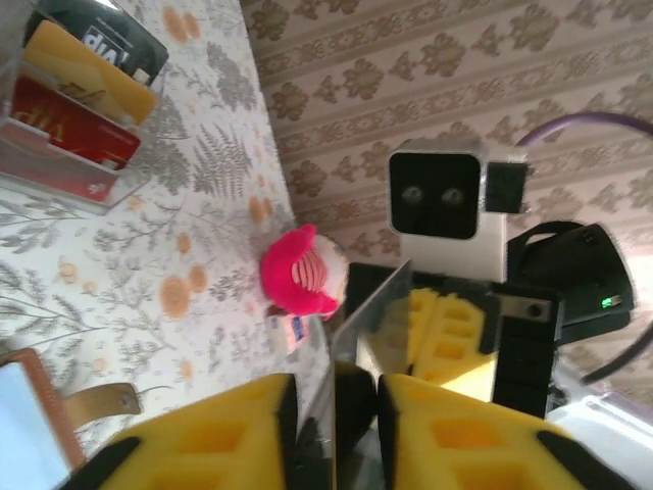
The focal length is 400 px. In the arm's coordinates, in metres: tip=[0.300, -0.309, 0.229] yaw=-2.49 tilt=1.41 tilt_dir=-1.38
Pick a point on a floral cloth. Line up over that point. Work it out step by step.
Floral cloth: pixel (141, 295)
Spot straight below the gripper: (337, 391)
Offset right in the picture ≈ 0.123 m (measured in the arm's xy plane; from this camera angle, the point appears left of the landing spot)
Offset up in the picture ≈ 0.134 m
Picture right, in the arm's axes = (cos(yaw), sin(yaw)) = (cos(-2.49), sin(-2.49)) = (-0.795, -0.606)
Picture up, in the arm's axes = (-sin(yaw), cos(yaw)) = (0.606, -0.795)
Move = offset right × picture right + offset up × picture up = 0.123 × (-0.795, -0.606) + 0.134 × (0.606, -0.795) = (-0.017, -0.181) m
New position = tip + move = (0.300, -0.309) + (-0.017, -0.181) = (0.283, -0.490) m
Length of the move = √((-0.017)² + (-0.181)²) = 0.182 m
Lined up before moving (within 0.02 m)? 0.182 ≥ 0.02, so no
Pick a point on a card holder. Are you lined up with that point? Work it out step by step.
Card holder: pixel (39, 168)
Spot straight below the gripper: (337, 391)
Offset right in the picture ≈ 0.001 m
Offset up in the picture ≈ 0.154 m
Picture right, in the arm's axes = (cos(yaw), sin(yaw)) = (cos(-2.49), sin(-2.49)) = (-0.795, -0.606)
Picture up, in the arm's axes = (-sin(yaw), cos(yaw)) = (0.606, -0.795)
Move = offset right × picture right + offset up × picture up = 0.001 × (-0.795, -0.606) + 0.154 × (0.606, -0.795) = (0.093, -0.123) m
New position = tip + move = (0.300, -0.309) + (0.093, -0.123) = (0.393, -0.432) m
Length of the move = √(0.093² + (-0.123)²) = 0.154 m
Lined up (within 0.02 m)? 0.154 ≥ 0.02, so no
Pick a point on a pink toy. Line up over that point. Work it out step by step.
Pink toy: pixel (304, 267)
Spot straight below the gripper: (337, 391)
Offset right in the picture ≈ 0.316 m (measured in the arm's xy plane; from this camera angle, the point appears left of the landing spot)
Offset up in the picture ≈ 0.266 m
Picture right, in the arm's axes = (cos(yaw), sin(yaw)) = (cos(-2.49), sin(-2.49)) = (-0.795, -0.606)
Picture up, in the arm's axes = (-sin(yaw), cos(yaw)) = (0.606, -0.795)
Move = offset right × picture right + offset up × picture up = 0.316 × (-0.795, -0.606) + 0.266 × (0.606, -0.795) = (-0.090, -0.403) m
New position = tip + move = (0.300, -0.309) + (-0.090, -0.403) = (0.210, -0.712) m
Length of the move = √((-0.090)² + (-0.403)²) = 0.413 m
Lined up before moving (within 0.02 m)? 0.413 ≥ 0.02, so no
